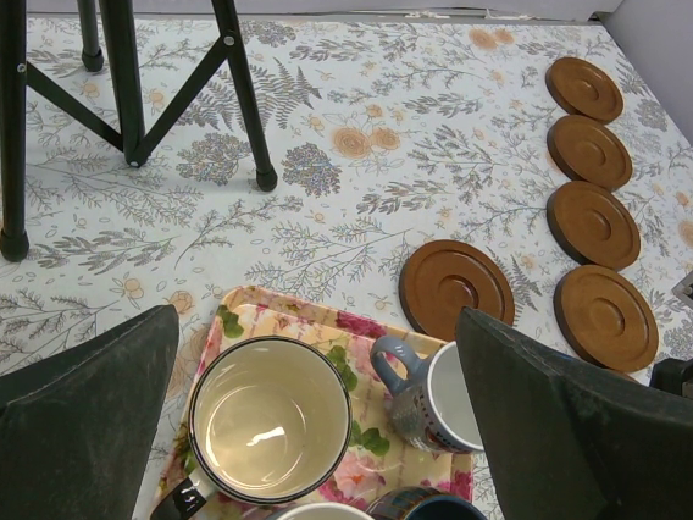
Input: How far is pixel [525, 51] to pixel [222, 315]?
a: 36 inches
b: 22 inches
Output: b
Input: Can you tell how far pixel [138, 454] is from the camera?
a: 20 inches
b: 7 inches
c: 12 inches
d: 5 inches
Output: d
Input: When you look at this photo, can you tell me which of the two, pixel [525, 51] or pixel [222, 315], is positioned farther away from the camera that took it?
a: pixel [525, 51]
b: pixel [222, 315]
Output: a
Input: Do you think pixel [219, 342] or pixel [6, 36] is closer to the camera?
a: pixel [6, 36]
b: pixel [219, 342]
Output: a
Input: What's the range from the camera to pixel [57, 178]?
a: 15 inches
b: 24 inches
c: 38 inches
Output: a
